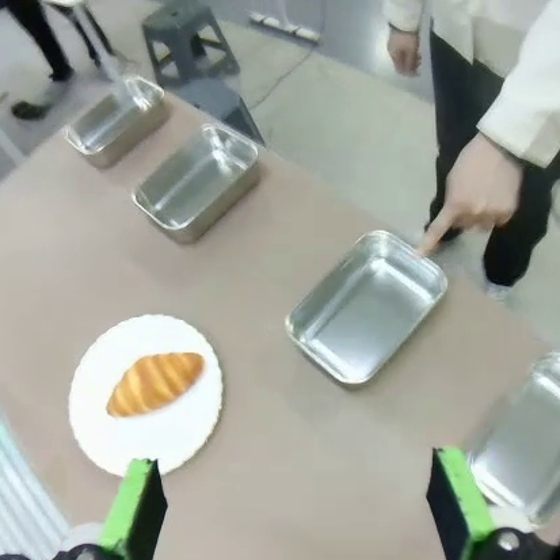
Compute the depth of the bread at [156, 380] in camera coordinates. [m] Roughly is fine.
Roughly 0.59 m.
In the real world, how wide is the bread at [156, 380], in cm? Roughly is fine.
Something like 7 cm.
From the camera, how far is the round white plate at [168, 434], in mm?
Roughly 603 mm from the viewpoint.
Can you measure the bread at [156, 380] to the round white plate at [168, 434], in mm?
Somewhere around 72 mm.
